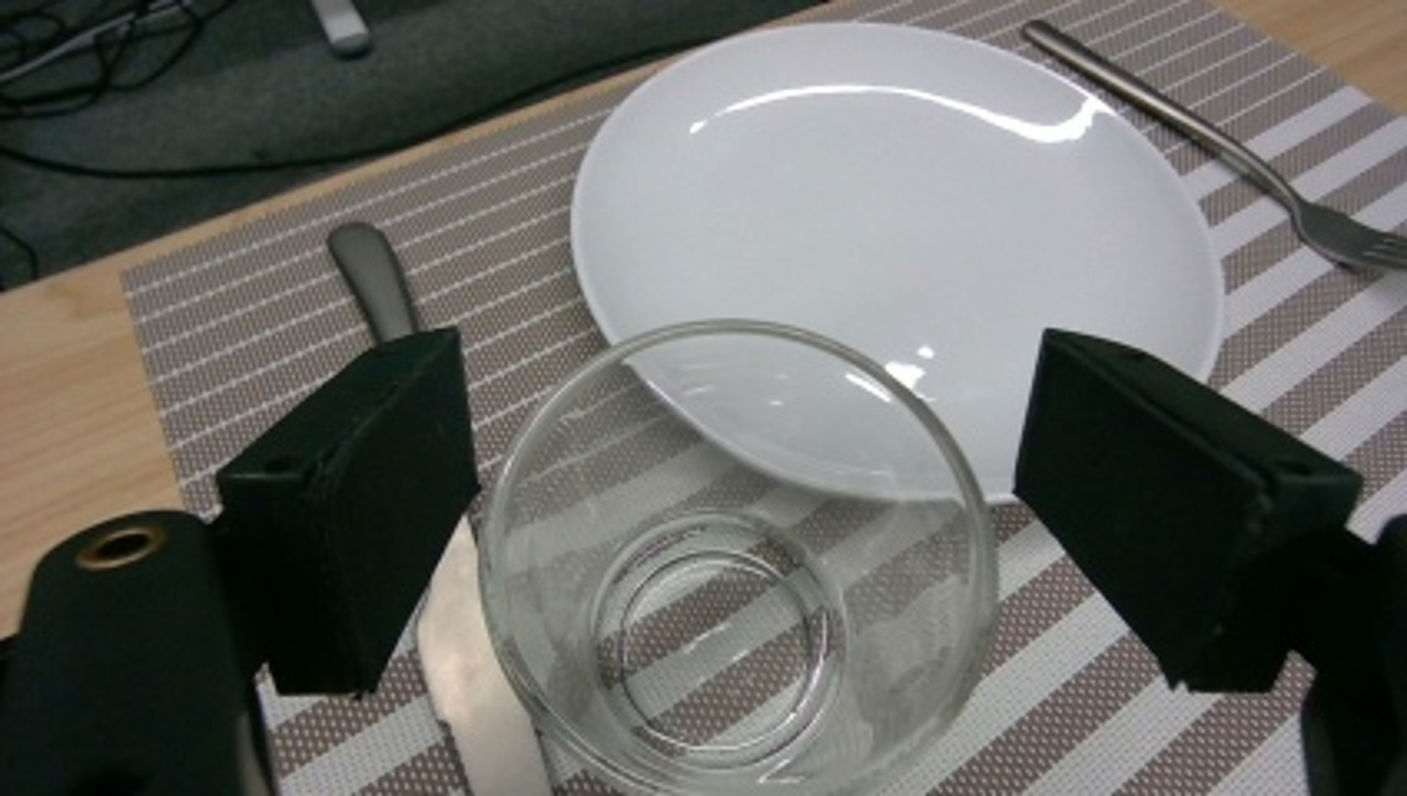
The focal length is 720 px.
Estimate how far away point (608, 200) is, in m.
0.23
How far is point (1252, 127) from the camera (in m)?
0.28
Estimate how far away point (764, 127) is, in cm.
26.5
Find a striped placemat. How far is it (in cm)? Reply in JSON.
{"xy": [1076, 724], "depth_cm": 16.9}
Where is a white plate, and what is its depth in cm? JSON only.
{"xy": [857, 184], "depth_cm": 25.3}
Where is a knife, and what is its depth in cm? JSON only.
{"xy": [476, 704], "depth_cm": 16.4}
